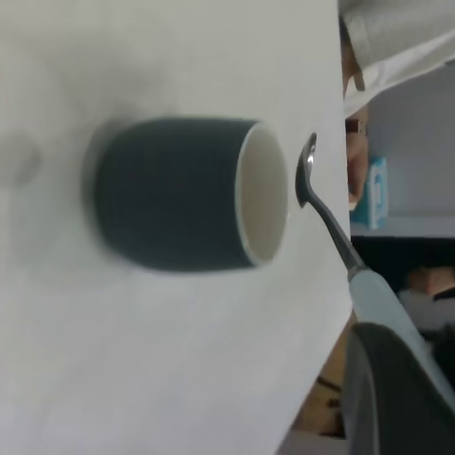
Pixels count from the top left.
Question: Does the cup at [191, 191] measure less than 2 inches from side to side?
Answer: No

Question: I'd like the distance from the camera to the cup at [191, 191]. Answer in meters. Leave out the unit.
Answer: 0.291

